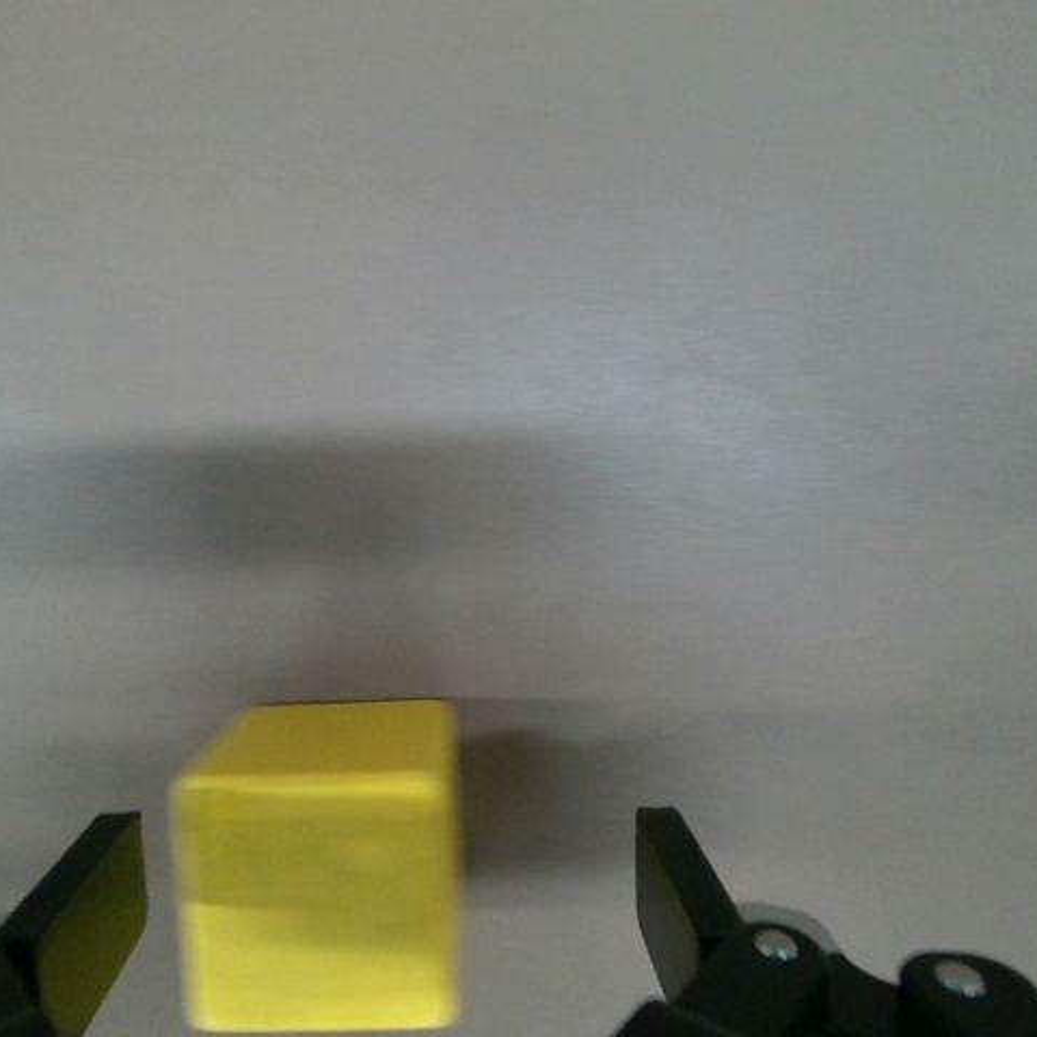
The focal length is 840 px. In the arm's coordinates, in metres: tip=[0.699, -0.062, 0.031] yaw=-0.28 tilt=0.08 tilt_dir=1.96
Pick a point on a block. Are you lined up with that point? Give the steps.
Block: pixel (322, 863)
Going straight down, the gripper lands at: (391, 826)
Offset right in the picture ≈ -0.012 m
Offset up in the picture ≈ -0.002 m
Picture right, in the arm's axes = (cos(yaw), sin(yaw)) = (cos(-0.28), sin(-0.28)) = (0.961, -0.276)
Picture up, in the arm's axes = (-sin(yaw), cos(yaw)) = (0.276, 0.961)
Move = offset right × picture right + offset up × picture up = -0.012 × (0.961, -0.276) + (-0.002) × (0.276, 0.961) = (-0.012, 0.001) m
Goal = tip + move = (0.699, -0.062) + (-0.012, 0.001) = (0.687, -0.061) m
Distance to move = √((-0.012)² + 0.001²) = 0.012 m
Lined up (within 0.02 m)? 0.012 < 0.02, so yes
